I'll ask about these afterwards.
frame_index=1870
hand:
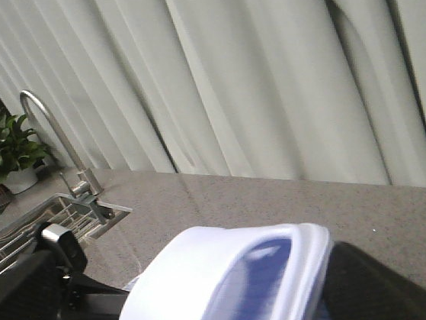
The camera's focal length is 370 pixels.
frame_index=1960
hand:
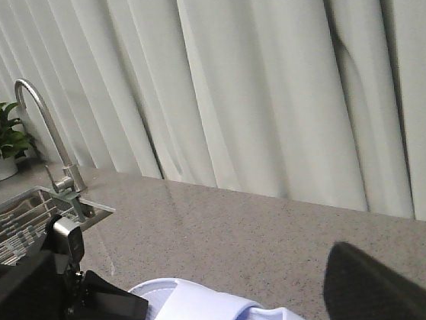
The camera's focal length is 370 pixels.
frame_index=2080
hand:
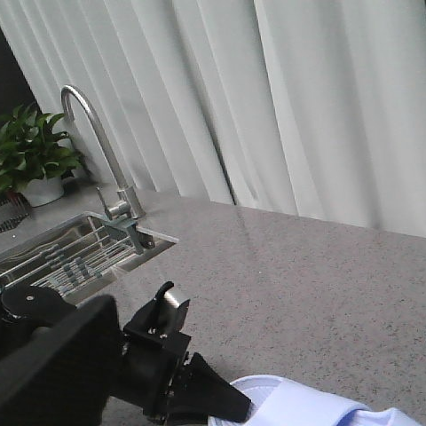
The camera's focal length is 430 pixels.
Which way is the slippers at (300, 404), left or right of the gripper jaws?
Right
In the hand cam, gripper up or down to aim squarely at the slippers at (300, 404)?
Down
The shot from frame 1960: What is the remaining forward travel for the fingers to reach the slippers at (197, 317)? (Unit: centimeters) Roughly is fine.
About 16 centimeters
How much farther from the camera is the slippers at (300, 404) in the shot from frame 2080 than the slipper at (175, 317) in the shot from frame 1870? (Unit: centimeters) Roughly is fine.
24 centimeters
